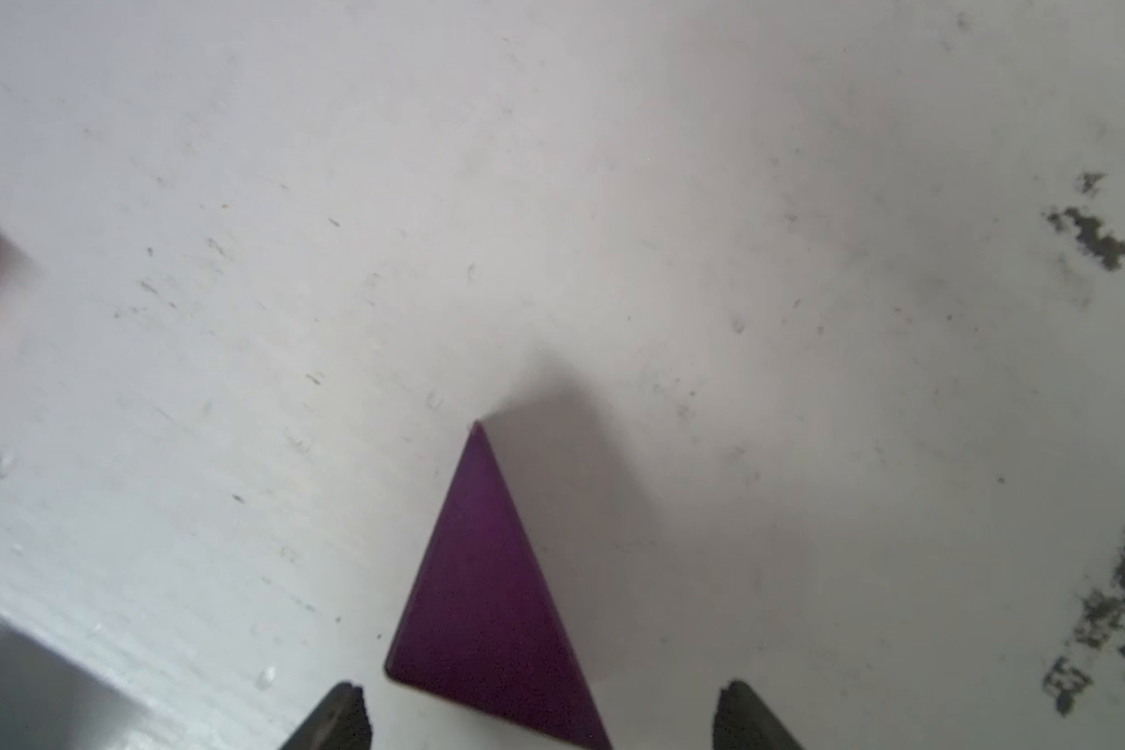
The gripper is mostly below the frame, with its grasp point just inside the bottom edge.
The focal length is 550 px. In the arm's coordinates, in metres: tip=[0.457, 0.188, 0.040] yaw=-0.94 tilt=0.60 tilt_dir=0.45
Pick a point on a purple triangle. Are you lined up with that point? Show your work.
Purple triangle: pixel (491, 593)
Where the gripper would land if it went straight down: (530, 665)
Offset right in the picture ≈ -0.010 m
Offset up in the picture ≈ 0.020 m
Picture right, in the arm's axes = (cos(yaw), sin(yaw)) = (cos(-0.94), sin(-0.94)) = (0.590, -0.808)
Picture up, in the arm's axes = (-sin(yaw), cos(yaw)) = (0.808, 0.590)
Move = offset right * picture right + offset up * picture up = -0.010 * (0.590, -0.808) + 0.020 * (0.808, 0.590) = (0.010, 0.020) m
Target = tip + move = (0.457, 0.188) + (0.010, 0.020) = (0.467, 0.208) m
Length of the move = sqrt(0.010^2 + 0.020^2) = 0.022 m
Lined up (within 0.02 m)? 0.022 >= 0.02, so no
